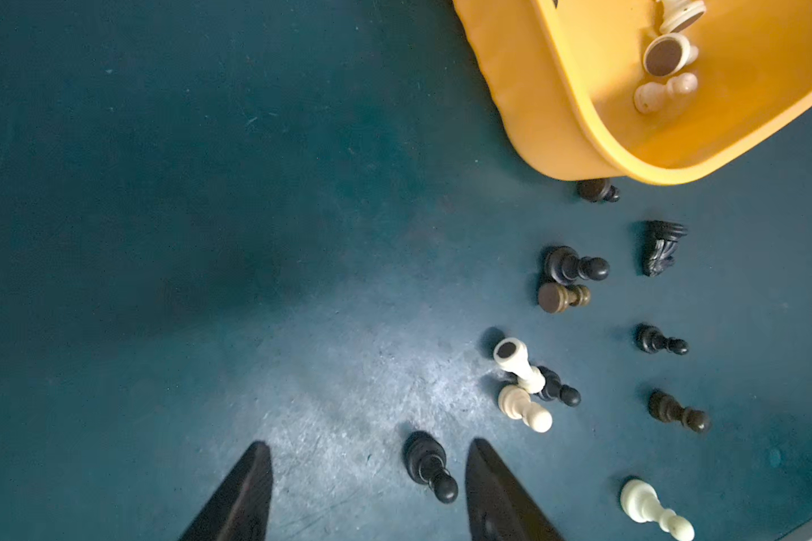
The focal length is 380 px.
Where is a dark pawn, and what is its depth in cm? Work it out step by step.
Pixel: (422, 454)
Edge pixels: (415, 432), (442, 502)
Apparent span = √((442 − 415)² + (502 − 432)²) = 75 px
Actual span ≈ 3.3 cm
Distance from the camera = focal length × actual span ÷ apparent span = 380 × 3.3 ÷ 75 = 16.7 cm
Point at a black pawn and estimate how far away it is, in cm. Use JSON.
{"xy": [652, 341], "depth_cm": 22.1}
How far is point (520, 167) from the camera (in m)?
0.21
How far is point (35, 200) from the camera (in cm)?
15.4
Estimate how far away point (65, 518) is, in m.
0.16
